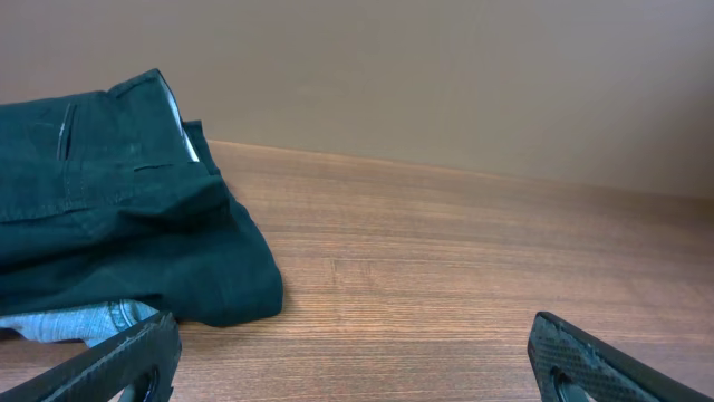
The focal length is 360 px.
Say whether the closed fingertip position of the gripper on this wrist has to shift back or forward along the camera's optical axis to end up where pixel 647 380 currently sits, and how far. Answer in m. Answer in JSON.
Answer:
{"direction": "back", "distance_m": 0.035}

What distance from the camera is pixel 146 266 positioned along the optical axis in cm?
24.7

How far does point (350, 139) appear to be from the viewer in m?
0.61

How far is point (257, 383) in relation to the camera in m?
0.25

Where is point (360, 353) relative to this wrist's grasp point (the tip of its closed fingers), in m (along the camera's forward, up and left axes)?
(0.195, -0.088, -0.003)

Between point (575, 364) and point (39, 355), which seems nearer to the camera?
point (575, 364)

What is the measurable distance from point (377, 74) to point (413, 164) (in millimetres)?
172

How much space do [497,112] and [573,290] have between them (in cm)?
32.8

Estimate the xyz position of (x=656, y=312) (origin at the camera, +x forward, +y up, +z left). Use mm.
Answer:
(413, -127, -344)

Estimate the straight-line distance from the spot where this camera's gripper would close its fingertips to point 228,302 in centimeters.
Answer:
19.9

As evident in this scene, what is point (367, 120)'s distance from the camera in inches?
23.47

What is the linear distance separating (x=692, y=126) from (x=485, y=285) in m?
0.63

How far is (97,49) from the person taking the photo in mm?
488

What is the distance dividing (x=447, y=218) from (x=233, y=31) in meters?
0.40

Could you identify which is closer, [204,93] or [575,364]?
[575,364]

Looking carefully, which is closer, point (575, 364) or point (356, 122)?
point (575, 364)

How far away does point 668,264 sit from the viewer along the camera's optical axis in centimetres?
51.8

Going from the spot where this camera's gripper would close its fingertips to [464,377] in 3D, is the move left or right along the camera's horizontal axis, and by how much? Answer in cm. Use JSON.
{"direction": "right", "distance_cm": 8.7}

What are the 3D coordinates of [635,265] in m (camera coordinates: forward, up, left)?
(0.496, -0.088, -0.384)

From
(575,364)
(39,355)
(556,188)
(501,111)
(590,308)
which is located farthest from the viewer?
(556,188)

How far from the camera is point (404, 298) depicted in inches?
13.93

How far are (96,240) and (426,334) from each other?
0.865 feet

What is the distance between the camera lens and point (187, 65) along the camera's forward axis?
0.51 m

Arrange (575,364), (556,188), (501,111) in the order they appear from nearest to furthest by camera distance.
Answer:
(575,364) < (501,111) < (556,188)

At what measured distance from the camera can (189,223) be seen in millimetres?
289

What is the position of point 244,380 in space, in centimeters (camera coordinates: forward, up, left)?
(25.3, -12.5, 7.9)

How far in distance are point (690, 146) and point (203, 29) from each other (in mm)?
912
